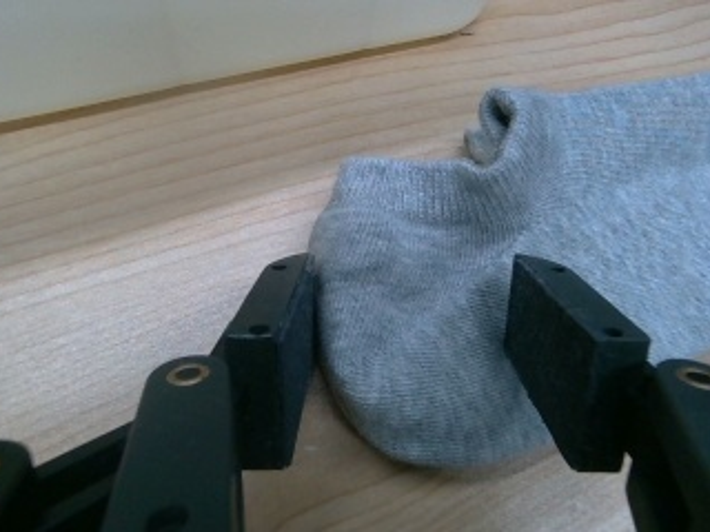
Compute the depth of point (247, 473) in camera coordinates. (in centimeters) Its depth is about 9.5 cm.
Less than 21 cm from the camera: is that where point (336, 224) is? yep
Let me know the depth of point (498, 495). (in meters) 0.099 m from the camera.
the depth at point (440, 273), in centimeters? The depth is 10.4 cm.
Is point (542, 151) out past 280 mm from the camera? nope
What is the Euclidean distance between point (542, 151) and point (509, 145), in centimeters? They're about 1.4 cm apart.
